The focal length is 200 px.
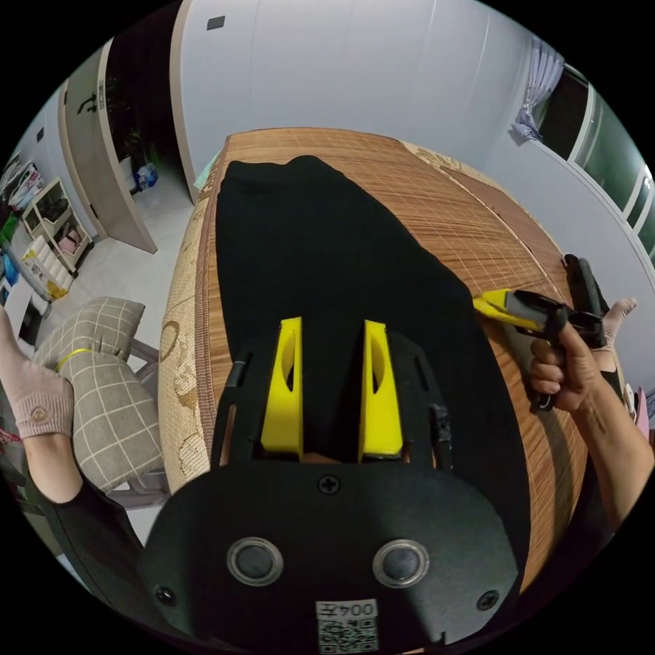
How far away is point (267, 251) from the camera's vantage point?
228mm

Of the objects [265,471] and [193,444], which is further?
[193,444]

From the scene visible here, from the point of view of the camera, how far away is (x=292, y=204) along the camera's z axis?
0.909 ft

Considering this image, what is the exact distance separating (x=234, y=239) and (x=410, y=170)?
636mm

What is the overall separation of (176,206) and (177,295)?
5.805ft

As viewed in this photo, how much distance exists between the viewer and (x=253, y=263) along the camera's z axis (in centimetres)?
21.9

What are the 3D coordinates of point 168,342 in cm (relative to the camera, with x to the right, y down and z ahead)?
(-17.3, 1.6, 17.9)

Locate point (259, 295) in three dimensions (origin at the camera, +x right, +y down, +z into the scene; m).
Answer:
(-0.071, -0.033, 0.200)

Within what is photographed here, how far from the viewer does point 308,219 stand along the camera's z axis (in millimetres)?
258

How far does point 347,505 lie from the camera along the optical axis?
41 millimetres

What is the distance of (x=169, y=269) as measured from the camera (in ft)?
3.088

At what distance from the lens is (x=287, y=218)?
258mm

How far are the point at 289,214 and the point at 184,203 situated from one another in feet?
5.679

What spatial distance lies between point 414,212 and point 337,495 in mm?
455

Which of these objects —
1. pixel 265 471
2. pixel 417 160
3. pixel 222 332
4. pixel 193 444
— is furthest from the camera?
pixel 417 160

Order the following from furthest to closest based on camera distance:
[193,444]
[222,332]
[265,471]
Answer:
[222,332], [193,444], [265,471]

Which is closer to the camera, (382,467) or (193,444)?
(382,467)

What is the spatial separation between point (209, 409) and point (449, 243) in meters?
0.436

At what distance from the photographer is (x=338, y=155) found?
0.495m

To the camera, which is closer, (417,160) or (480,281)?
(480,281)

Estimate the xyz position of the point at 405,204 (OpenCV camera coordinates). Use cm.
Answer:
(16.8, -26.6, 36.8)

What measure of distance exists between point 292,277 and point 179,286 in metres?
0.148

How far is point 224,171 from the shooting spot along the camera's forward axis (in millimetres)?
367
